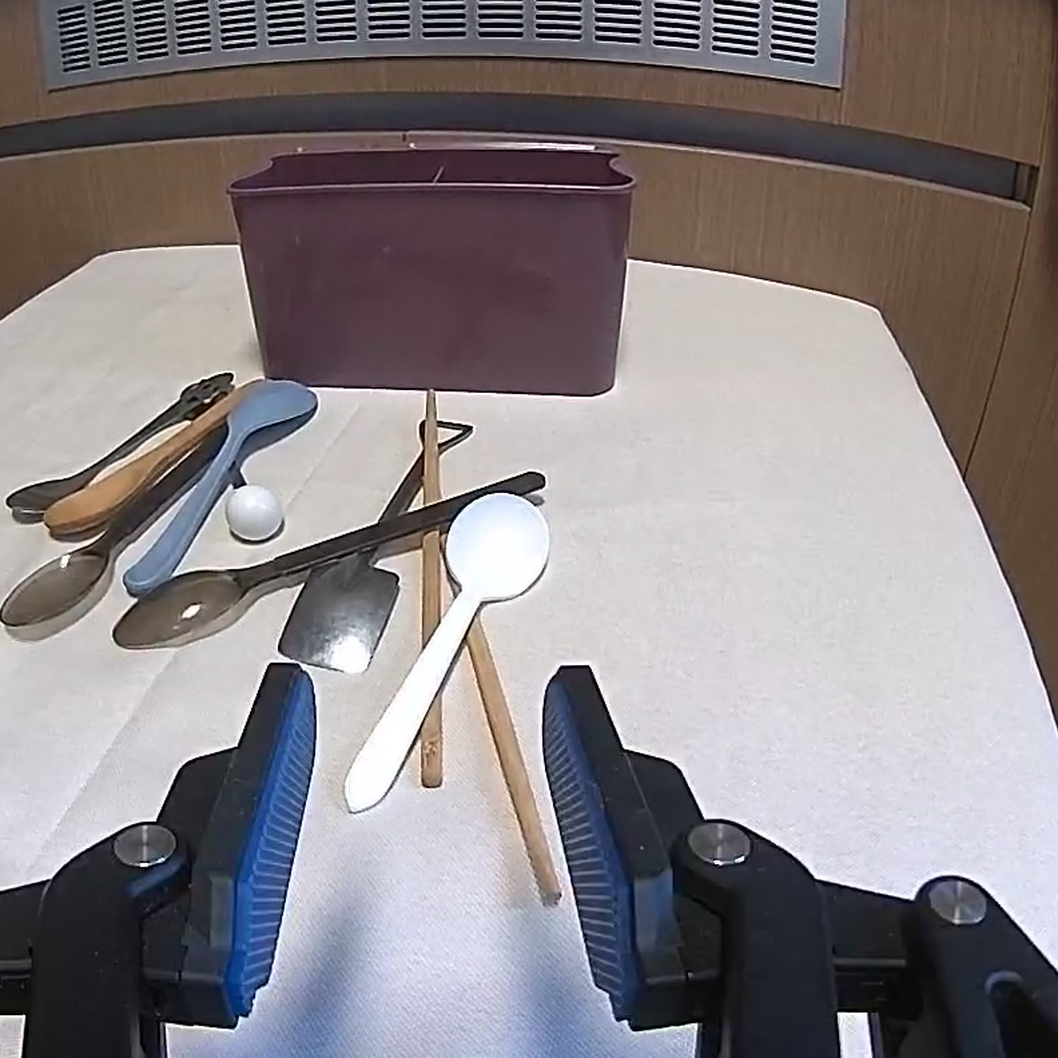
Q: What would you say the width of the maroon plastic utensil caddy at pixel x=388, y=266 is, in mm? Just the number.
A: 177
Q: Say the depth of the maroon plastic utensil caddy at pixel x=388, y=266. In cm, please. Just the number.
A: 36.5
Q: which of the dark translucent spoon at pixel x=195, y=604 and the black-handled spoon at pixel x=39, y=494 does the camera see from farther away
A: black-handled spoon
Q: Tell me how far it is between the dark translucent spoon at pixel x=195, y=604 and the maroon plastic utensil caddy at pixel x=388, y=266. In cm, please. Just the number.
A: 17.8
